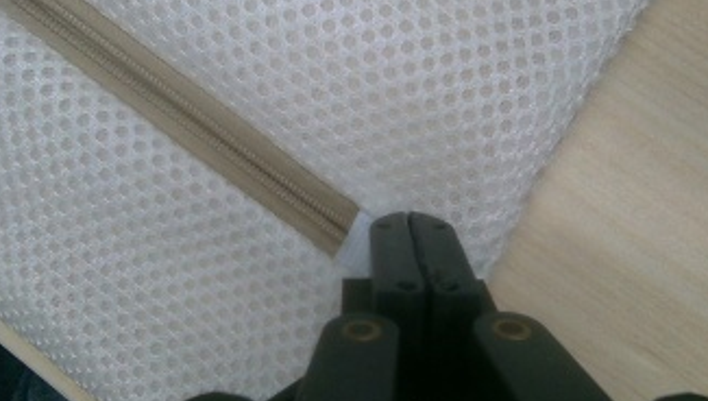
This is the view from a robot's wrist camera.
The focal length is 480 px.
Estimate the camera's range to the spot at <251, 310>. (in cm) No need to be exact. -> About 11 cm.
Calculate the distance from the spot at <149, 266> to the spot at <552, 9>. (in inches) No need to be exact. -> About 4 in.
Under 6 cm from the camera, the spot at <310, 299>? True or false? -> False.
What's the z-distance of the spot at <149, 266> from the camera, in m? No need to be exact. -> About 0.12 m.
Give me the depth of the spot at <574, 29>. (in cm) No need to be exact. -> About 11 cm.
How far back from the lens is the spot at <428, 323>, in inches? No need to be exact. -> About 3 in.
